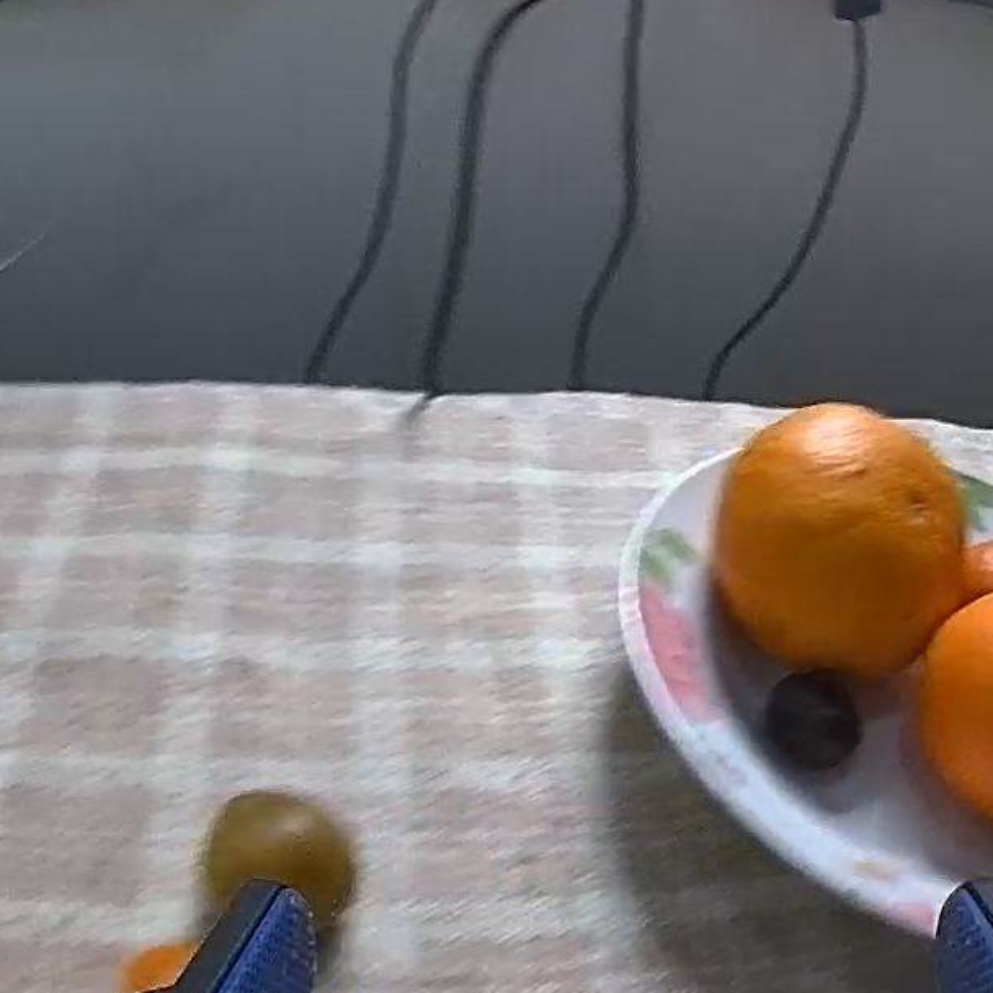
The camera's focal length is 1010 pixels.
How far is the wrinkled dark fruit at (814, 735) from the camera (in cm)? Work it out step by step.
Physical size ≈ 2.5 cm
Edges: (799, 673), (824, 773)
Size in the image = sqrt((824 - 799)^2 + (773 - 673)^2) = 103 px
Depth = focal length * physical size / size in the image = 1010 * 2.5 / 103 = 24.5 cm
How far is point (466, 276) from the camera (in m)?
0.458
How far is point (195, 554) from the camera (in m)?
0.262
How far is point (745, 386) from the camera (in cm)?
53.6
